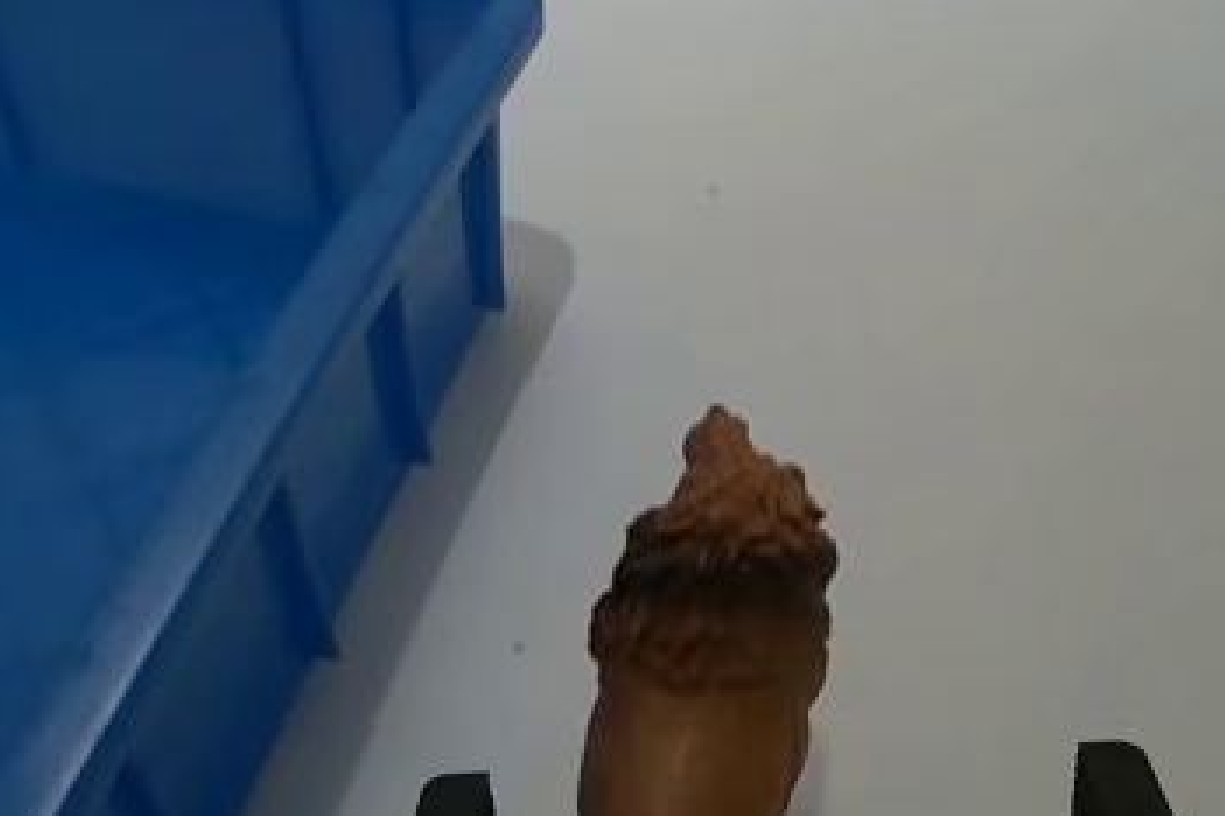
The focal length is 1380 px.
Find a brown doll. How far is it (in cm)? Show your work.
Location: (691, 744)
Opposite edges: (587, 753), (795, 785)
Size in pixels = sqrt((795 - 587)^2 + (785 - 753)^2) = 210 px
Actual size ≈ 2.9 cm
Distance from the camera = focal length * actual size / size in pixels = 1380 * 2.9 / 210 = 19.1 cm
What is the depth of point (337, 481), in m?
0.23
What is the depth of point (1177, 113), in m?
0.39
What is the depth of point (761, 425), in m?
0.30
